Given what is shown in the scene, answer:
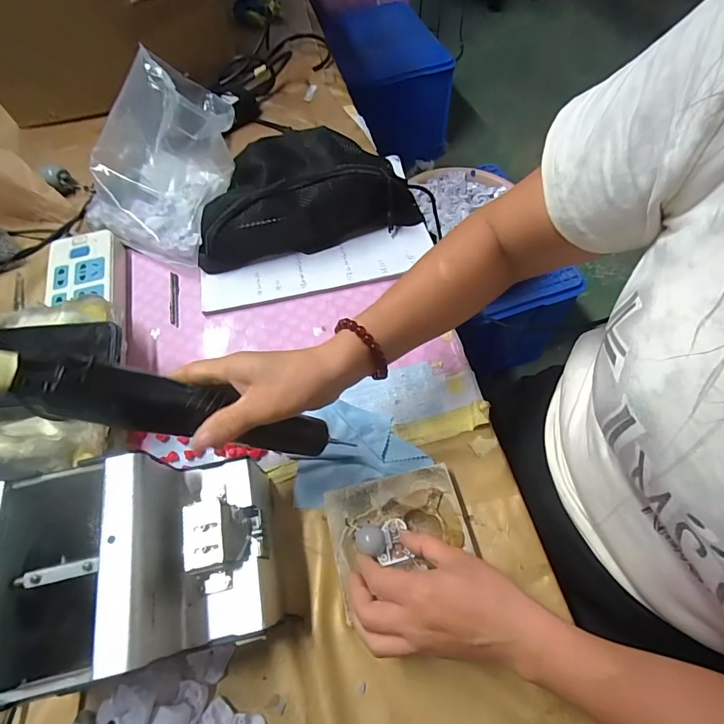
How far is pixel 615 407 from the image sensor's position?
217mm

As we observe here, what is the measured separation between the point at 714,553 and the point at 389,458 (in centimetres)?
25.5

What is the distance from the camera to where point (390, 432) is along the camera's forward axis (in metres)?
0.42

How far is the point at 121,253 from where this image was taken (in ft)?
1.85

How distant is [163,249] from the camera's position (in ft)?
1.78

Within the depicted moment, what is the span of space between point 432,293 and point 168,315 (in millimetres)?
353

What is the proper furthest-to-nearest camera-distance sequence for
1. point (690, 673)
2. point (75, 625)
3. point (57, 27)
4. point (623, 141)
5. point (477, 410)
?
1. point (57, 27)
2. point (477, 410)
3. point (75, 625)
4. point (690, 673)
5. point (623, 141)

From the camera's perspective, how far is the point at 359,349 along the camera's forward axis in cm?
30.9

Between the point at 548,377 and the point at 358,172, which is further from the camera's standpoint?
the point at 548,377

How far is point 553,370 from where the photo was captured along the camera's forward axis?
0.55 m

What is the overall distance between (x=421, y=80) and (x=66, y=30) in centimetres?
144.1

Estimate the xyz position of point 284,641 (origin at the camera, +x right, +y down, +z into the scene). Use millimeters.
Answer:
(-64, 233, 347)

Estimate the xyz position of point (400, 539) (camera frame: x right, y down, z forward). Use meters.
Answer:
(0.032, 0.148, 0.346)

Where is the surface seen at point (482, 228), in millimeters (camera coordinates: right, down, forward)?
(97, -108, 338)

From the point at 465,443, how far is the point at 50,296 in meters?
0.52

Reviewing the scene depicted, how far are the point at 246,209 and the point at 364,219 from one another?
142mm

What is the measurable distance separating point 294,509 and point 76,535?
6.81 inches

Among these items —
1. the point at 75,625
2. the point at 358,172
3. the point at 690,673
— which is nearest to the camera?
the point at 690,673

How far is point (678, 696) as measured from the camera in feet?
0.81

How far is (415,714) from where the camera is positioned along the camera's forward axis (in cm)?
32.2

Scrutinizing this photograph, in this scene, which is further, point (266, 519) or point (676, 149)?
point (266, 519)

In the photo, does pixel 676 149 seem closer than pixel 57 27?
Yes

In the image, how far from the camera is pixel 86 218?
1.967ft
